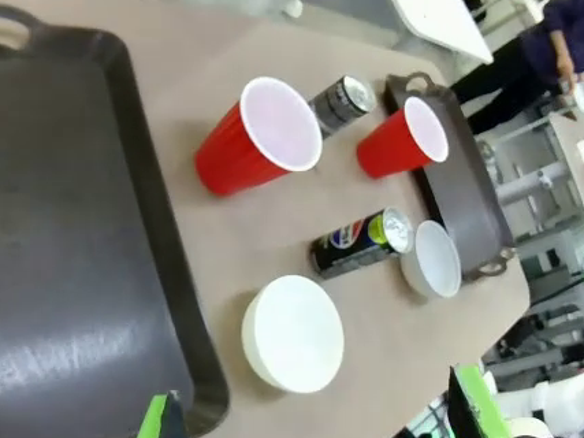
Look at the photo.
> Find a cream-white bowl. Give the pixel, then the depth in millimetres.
(x=293, y=334), 462 millimetres
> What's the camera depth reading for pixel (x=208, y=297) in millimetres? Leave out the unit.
464
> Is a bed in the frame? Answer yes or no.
no
